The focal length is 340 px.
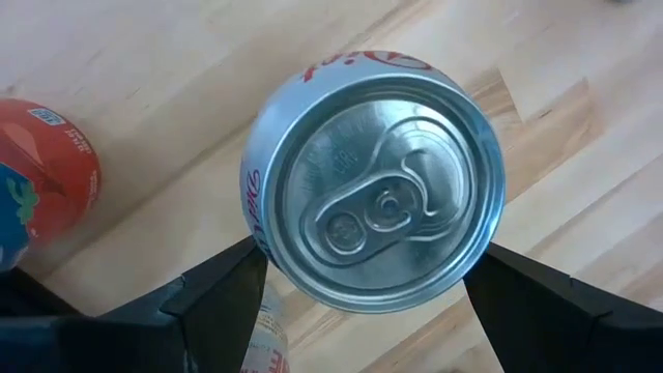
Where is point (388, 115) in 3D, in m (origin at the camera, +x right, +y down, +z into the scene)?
(0.013, -0.017, 0.078)

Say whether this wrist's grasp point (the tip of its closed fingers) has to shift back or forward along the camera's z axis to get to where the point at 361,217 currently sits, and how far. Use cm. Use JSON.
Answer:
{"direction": "back", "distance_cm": 2.8}

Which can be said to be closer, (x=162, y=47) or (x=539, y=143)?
(x=162, y=47)

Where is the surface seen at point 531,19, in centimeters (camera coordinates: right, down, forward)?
(11.3, -9.8, 19.0)

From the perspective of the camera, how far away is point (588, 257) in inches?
9.98

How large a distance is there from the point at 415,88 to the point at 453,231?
3.7 cm

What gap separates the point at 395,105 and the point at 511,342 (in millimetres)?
64

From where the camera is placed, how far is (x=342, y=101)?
0.076 metres

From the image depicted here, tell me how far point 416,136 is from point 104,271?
0.646ft

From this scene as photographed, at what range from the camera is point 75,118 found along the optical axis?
0.539 feet

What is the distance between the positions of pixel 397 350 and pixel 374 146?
216mm

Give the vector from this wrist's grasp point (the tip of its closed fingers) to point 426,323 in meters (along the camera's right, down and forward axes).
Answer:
(0.057, 0.079, 0.135)

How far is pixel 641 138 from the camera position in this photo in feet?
0.751

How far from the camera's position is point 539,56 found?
198 millimetres

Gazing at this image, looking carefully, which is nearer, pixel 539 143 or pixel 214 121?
pixel 214 121

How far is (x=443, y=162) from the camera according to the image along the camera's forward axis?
0.082 m

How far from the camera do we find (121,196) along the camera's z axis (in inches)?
7.07

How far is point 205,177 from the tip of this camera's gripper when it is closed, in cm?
11.3

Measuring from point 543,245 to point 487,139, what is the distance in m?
0.204

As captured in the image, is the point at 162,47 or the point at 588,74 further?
the point at 588,74

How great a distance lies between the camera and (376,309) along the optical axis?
3.37 inches

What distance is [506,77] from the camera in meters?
0.198

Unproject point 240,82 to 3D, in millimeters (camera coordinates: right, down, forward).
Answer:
(-48, -55, 173)

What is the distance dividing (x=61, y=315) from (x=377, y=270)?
19.6 centimetres

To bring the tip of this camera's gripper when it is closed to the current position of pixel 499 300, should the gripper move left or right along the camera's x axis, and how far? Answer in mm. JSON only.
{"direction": "right", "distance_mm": 32}

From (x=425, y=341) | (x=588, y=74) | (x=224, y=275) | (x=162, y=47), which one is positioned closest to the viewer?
(x=224, y=275)

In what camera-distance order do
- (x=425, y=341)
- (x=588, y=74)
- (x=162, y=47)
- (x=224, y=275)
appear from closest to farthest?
(x=224, y=275) → (x=162, y=47) → (x=588, y=74) → (x=425, y=341)
